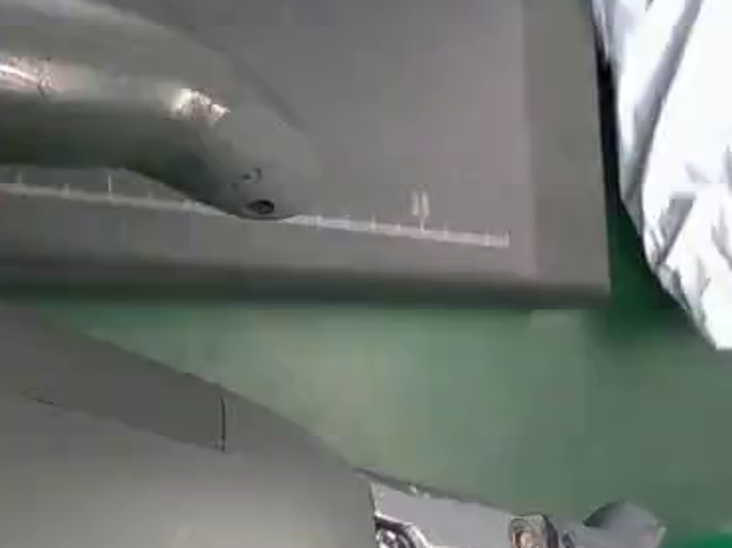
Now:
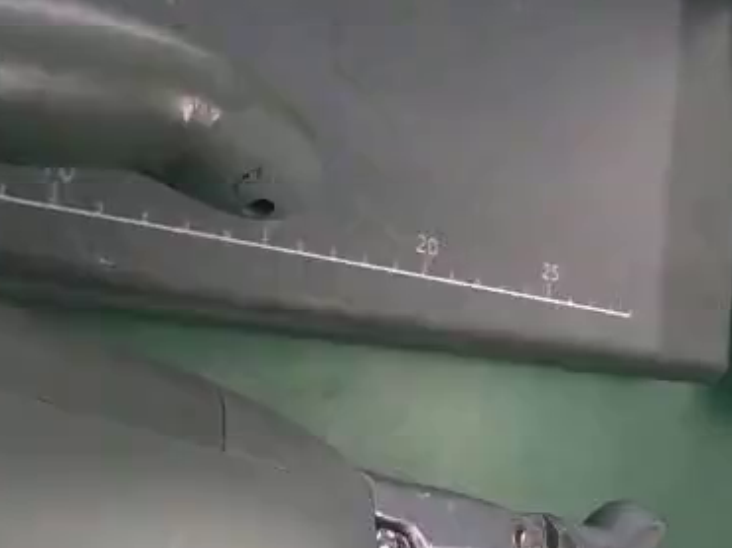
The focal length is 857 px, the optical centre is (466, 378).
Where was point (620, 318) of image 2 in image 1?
[499, 247]
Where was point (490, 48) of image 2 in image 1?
out of view
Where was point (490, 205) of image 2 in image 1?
[347, 141]
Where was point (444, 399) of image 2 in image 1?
[331, 350]
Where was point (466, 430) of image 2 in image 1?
[358, 380]
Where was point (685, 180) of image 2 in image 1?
[544, 104]
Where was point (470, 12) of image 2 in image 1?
out of view
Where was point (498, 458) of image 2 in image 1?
[395, 404]
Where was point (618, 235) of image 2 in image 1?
[484, 163]
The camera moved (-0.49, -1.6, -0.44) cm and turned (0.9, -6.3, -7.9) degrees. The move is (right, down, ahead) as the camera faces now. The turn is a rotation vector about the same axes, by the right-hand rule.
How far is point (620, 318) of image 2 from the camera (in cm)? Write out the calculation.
Match in image 1: (499, 247)
Lens distortion: small
With the camera's turn undone = (499, 247) rotated by (-0.9, 6.3, 7.9) degrees = (611, 272)
Shift in y = 272 - 318 = -46 px
Pixels from centre = 272 - 378 = -106 px
Depth = (focal length * move down - pixels from centre * move ahead) / shift = (857 * (-1.6) - (-106) * (-0.44)) / (-46) = (-1371.2 - 46.64) / (-46) = -1417.84 / (-46) = 30.8 cm
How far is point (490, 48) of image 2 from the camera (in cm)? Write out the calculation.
Match in image 1: out of view, so can't triangulate
Estimated depth: about 25.9 cm
